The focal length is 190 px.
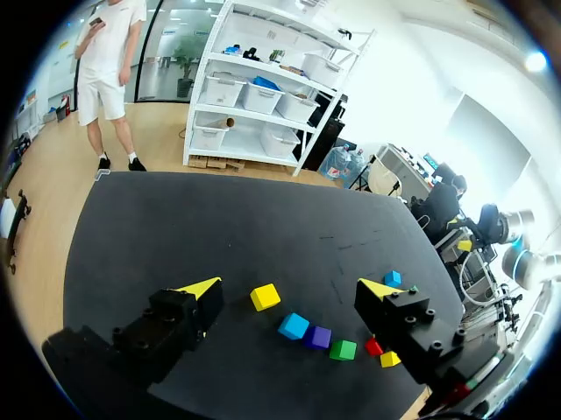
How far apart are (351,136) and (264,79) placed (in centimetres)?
176.5

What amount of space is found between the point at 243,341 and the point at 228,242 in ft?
0.549

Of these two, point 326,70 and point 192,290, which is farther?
point 326,70

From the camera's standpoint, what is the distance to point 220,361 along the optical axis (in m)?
0.173

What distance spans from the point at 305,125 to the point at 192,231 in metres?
1.521

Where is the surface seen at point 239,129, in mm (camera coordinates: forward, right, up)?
(1801, -533, 921)

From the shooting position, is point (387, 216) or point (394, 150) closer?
point (387, 216)

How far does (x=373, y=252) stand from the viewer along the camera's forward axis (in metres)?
0.454

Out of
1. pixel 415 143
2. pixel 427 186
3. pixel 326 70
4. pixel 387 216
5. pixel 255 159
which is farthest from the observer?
pixel 415 143

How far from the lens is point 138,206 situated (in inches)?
10.28

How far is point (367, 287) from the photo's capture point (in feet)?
0.280

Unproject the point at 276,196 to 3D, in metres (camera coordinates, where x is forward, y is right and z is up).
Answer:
(0.442, -0.030, 0.042)

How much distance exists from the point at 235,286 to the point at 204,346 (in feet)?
0.354

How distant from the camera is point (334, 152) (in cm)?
205.0

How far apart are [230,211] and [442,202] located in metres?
2.145

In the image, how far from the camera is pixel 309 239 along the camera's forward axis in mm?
392

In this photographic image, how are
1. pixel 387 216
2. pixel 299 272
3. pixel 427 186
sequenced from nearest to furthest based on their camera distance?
pixel 299 272, pixel 387 216, pixel 427 186

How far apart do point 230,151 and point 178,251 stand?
1416mm

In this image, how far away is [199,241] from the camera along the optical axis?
28.2cm

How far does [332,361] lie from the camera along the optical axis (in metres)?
0.224

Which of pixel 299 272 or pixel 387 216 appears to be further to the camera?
pixel 387 216

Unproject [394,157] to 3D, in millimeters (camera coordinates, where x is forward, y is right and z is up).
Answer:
(2935, 1962, 1048)

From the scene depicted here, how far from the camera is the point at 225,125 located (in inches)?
48.93
